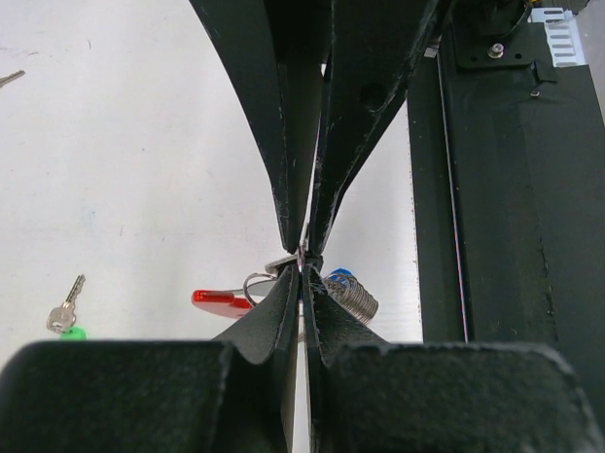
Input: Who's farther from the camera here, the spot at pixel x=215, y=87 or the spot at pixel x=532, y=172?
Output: The spot at pixel x=215, y=87.
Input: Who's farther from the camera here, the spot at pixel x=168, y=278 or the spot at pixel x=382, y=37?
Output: The spot at pixel x=168, y=278.
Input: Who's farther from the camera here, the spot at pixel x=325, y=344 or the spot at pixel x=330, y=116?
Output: The spot at pixel x=330, y=116.
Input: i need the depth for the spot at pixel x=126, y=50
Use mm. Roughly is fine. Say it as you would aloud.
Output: Four hundred twenty-three millimetres.
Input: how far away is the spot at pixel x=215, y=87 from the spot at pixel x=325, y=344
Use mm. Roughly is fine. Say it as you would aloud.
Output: Three hundred seventy-one millimetres.
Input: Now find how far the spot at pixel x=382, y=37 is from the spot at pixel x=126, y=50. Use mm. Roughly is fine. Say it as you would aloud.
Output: Four hundred twenty-six millimetres.
